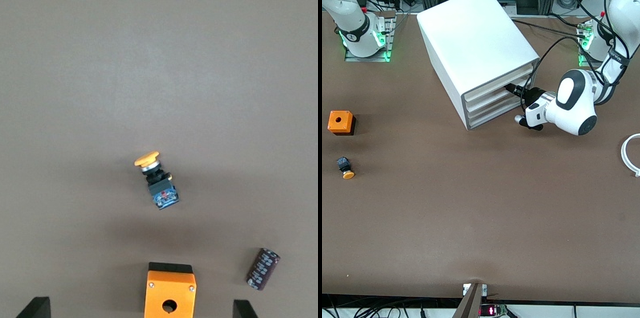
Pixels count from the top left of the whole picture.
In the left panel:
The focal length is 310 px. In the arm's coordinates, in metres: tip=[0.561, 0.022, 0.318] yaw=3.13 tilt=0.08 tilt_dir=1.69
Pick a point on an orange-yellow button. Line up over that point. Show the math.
Orange-yellow button: pixel (156, 182)
Spot straight below the gripper: (153, 196)
Gap right in the image ≈ 0.006 m
Gap up in the image ≈ 0.019 m
Image right, in the arm's axes = (cos(yaw), sin(yaw)) = (cos(3.13), sin(3.13)) = (-1.000, 0.012)
Image up, in the arm's axes = (-sin(yaw), cos(yaw)) = (-0.012, -1.000)
Move = gap right × image right + gap up × image up = 0.006 × (-1.000, 0.012) + 0.019 × (-0.012, -1.000) = (-0.006, -0.019) m
Goal = tip + move = (0.561, 0.022) + (-0.006, -0.019) = (0.555, 0.003) m
Length of the move = √((-0.006)² + (-0.019)²) = 0.01992 m
Lined up before moving (within 0.02 m)? 0.01992 < 0.02, so yes
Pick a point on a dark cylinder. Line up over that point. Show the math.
Dark cylinder: pixel (262, 267)
Spot straight below the gripper: (153, 196)
Gap right in the image ≈ 0.167 m
Gap up in the image ≈ -0.120 m
Image right, in the arm's axes = (cos(yaw), sin(yaw)) = (cos(3.13), sin(3.13)) = (-1.000, 0.012)
Image up, in the arm's axes = (-sin(yaw), cos(yaw)) = (-0.012, -1.000)
Move = gap right × image right + gap up × image up = 0.167 × (-1.000, 0.012) + (-0.120) × (-0.012, -1.000) = (-0.166, 0.122) m
Goal = tip + move = (0.561, 0.022) + (-0.166, 0.122) = (0.395, 0.144) m
Length of the move = √((-0.166)² + 0.122²) = 0.206 m
Lined up before moving (within 0.02 m)? 0.206 ≥ 0.02, so no
